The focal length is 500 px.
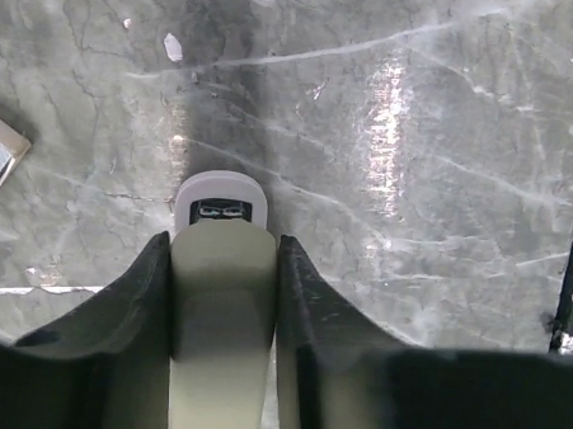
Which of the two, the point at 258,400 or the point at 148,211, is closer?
the point at 258,400

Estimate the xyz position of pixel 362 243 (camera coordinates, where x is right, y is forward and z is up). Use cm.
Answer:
(2.6, 17.7, -1.0)

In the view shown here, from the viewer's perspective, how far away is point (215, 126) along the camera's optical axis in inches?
6.21

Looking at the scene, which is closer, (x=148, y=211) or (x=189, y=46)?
(x=189, y=46)

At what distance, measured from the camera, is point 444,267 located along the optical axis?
0.182m

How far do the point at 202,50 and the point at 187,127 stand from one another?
0.082ft

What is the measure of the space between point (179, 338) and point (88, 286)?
0.240ft

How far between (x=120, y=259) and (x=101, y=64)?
0.069 m

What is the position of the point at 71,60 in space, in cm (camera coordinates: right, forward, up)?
(-6.6, 14.7, 4.8)

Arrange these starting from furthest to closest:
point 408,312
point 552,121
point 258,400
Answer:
point 408,312
point 552,121
point 258,400

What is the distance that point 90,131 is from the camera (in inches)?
6.17

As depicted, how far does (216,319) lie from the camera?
0.404 ft

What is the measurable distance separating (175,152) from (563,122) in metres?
0.125

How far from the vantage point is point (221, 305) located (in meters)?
0.122

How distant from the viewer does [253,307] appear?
0.124m

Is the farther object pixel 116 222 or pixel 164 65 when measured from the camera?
pixel 116 222

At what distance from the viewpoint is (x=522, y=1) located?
147mm

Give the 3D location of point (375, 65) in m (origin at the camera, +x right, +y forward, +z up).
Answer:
(0.027, 0.152, 0.046)

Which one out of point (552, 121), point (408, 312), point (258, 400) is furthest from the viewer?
point (408, 312)

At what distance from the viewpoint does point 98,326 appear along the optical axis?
8.0 centimetres

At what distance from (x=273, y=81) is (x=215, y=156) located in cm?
3.1

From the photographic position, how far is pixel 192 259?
12.3 centimetres

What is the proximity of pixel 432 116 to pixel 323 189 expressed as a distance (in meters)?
0.042
